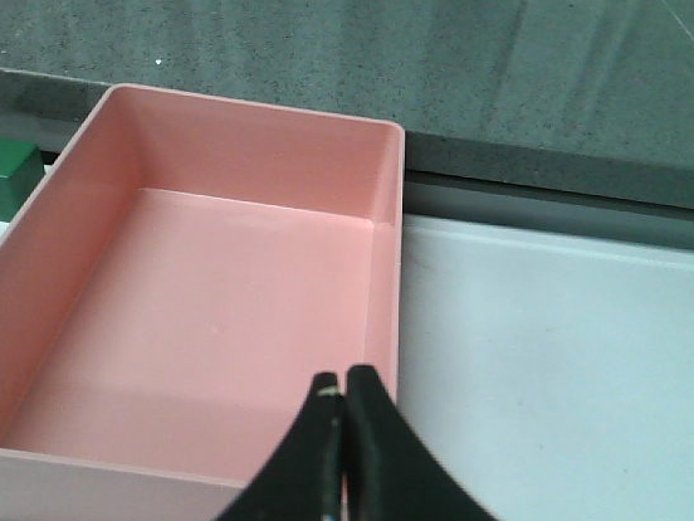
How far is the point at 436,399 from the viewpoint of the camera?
443 millimetres

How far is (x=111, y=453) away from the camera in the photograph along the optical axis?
14.87 inches

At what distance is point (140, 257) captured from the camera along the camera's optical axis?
0.495m

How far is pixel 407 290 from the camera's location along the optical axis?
51.7 cm

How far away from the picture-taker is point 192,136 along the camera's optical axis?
518mm

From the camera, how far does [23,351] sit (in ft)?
1.288

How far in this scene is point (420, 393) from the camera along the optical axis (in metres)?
0.445

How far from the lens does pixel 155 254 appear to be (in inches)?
19.67

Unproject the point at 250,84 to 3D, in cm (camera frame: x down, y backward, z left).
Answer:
(-15.4, -53.9, 8.4)

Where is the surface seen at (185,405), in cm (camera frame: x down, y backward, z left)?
(9.5, -40.7, 10.6)

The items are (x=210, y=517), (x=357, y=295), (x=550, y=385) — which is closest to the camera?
(x=210, y=517)

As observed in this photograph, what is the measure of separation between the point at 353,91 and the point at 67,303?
297 millimetres

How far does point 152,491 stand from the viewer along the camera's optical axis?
28.9 centimetres

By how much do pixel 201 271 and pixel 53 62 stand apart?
0.223 m

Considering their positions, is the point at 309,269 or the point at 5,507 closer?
the point at 5,507

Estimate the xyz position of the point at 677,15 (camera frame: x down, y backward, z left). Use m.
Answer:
(-0.311, -0.793, -0.420)

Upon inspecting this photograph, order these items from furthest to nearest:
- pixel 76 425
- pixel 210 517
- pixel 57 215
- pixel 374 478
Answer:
pixel 57 215
pixel 76 425
pixel 210 517
pixel 374 478

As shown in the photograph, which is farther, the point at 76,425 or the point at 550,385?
the point at 550,385

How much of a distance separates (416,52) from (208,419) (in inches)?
16.47

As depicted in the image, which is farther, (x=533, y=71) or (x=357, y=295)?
(x=533, y=71)

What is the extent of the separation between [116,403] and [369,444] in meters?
0.356

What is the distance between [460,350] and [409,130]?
0.612ft

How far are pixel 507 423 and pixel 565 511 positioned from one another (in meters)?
0.065
